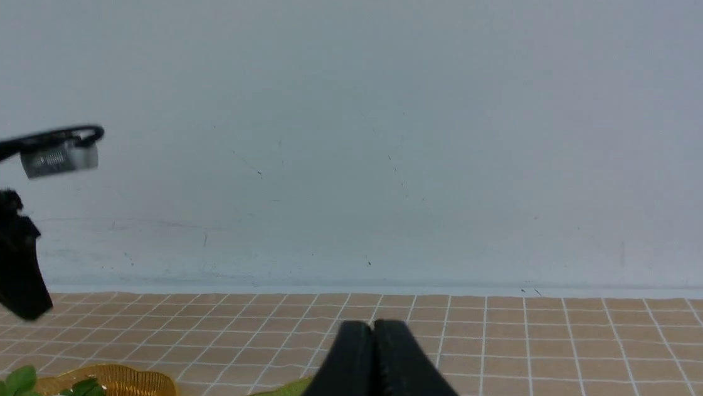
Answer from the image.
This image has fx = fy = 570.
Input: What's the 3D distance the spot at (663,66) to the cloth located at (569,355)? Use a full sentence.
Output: The segment joining the spot at (663,66) and the cloth located at (569,355) has a length of 355 mm.
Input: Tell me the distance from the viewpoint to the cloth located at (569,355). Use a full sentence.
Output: The cloth located at (569,355) lies at roughly 630 mm from the camera.
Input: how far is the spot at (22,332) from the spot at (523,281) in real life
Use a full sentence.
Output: As the crow flies, the spot at (523,281) to the spot at (22,332) is 731 mm.
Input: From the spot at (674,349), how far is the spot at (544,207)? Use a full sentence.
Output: The direct distance between the spot at (674,349) and the spot at (544,207) works out to 232 mm.
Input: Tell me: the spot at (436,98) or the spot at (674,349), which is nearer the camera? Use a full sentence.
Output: The nearer to the camera, of the spot at (436,98) and the spot at (674,349), is the spot at (674,349).
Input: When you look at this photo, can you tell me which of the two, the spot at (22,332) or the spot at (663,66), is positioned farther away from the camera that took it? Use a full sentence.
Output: Of the pair the spot at (22,332) and the spot at (663,66), the one farther out is the spot at (22,332).
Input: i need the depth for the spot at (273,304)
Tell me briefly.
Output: The scene depth at the spot at (273,304) is 841 mm.
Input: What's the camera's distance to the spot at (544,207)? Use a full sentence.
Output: The spot at (544,207) has a depth from the camera of 766 mm.
